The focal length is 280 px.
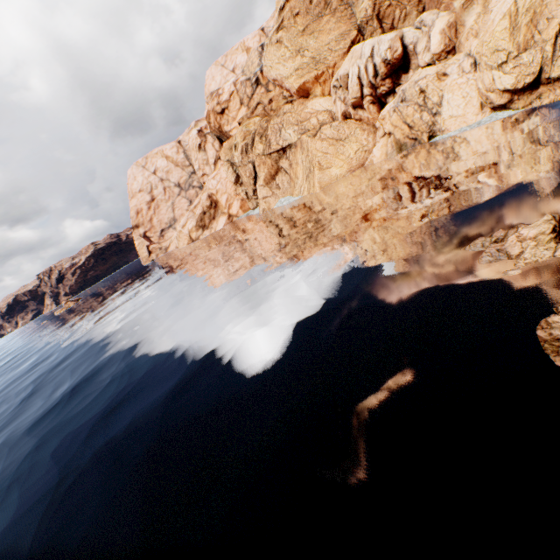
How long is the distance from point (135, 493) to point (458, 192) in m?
20.0

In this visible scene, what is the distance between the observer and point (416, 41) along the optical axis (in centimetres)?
3322

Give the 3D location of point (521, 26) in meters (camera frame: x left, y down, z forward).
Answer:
(-17.86, -18.77, 20.75)

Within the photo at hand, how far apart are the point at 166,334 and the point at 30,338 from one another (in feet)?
220

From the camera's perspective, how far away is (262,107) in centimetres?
5622

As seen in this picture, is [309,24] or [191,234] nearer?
[309,24]

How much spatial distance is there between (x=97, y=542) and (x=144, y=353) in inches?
465

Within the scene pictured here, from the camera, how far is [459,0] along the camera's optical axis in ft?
89.2

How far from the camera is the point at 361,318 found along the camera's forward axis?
10539 millimetres

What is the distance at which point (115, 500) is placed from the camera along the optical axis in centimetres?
889

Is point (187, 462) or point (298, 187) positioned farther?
point (298, 187)

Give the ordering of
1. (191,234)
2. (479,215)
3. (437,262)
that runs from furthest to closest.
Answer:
(191,234), (479,215), (437,262)

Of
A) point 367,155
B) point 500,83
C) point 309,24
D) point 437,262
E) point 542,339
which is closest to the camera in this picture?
point 542,339

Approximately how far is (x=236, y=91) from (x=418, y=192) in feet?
197

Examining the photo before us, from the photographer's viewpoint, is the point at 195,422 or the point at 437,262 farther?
the point at 437,262

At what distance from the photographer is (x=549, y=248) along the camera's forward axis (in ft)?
28.0

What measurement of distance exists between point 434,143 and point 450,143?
3628 mm

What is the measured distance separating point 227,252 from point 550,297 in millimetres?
30748

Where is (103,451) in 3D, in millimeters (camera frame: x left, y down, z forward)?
(7222, 7007, 11469)

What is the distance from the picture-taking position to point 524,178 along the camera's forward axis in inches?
533

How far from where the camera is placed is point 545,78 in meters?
21.0

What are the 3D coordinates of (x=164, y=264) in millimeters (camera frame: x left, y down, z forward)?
(23244, -3093, 56562)

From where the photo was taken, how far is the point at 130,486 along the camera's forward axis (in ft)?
29.8
